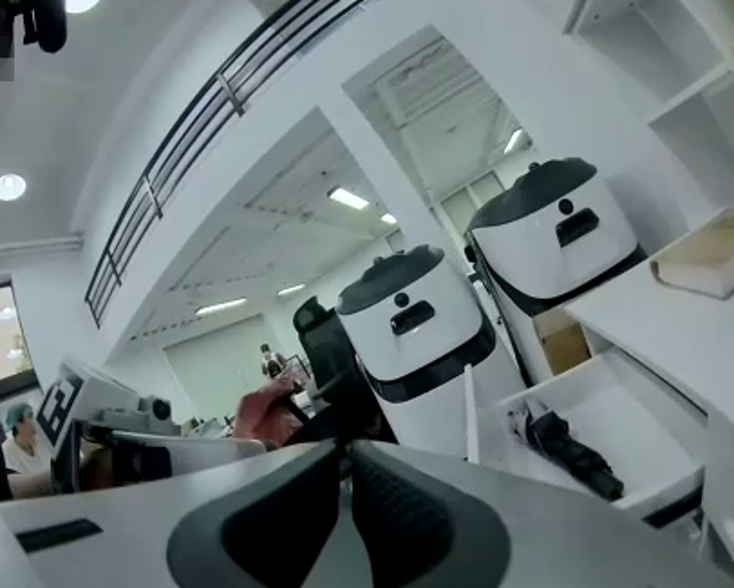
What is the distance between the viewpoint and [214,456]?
0.125 metres

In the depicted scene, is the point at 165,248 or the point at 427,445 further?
the point at 165,248

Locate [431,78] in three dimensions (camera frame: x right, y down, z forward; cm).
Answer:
(71.4, -227.3, 247.0)

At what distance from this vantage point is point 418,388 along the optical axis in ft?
3.356

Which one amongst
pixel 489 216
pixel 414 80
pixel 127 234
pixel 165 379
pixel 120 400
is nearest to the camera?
pixel 120 400

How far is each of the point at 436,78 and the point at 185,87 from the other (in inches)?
112.47

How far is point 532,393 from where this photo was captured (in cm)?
54.0

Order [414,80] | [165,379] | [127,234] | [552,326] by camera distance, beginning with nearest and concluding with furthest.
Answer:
[552,326] → [414,80] → [127,234] → [165,379]

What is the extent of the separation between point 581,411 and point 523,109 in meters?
1.614

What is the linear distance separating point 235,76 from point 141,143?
5.667 feet

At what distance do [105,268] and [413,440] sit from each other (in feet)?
15.816

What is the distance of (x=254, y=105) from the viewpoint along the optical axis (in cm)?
191.5

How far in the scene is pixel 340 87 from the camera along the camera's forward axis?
5.724 ft

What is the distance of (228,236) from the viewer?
123.80 inches

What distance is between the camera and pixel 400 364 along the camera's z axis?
1.027 metres

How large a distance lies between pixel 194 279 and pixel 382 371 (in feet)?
11.992

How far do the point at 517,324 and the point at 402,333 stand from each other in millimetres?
487

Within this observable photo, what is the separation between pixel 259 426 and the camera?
1.460m

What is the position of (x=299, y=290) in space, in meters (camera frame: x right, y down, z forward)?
(-1.515, -0.085, 5.985)

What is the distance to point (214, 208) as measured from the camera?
7.310ft

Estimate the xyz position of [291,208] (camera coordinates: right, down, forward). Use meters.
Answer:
(-1.004, -1.162, 3.536)

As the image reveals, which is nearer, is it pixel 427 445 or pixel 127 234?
pixel 427 445

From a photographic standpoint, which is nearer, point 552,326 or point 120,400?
point 120,400
